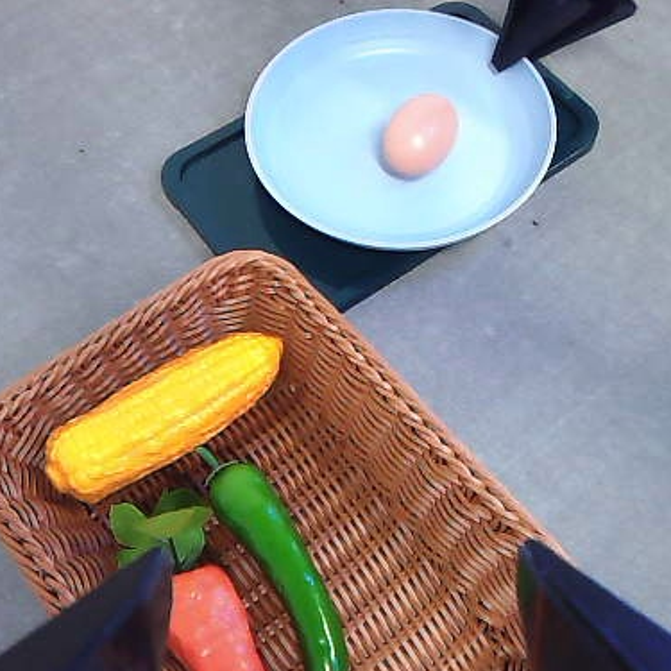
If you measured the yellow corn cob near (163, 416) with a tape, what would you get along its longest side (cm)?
Maybe 13.9 cm.
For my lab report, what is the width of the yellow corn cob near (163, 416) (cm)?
Somewhere near 4.7 cm.
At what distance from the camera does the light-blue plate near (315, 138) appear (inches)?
About 22.3 in from the camera.
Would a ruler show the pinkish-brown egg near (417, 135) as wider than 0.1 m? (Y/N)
N
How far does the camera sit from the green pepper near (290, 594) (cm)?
39.2 cm from the camera.
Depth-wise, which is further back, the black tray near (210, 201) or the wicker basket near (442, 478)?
The black tray lies farther out.
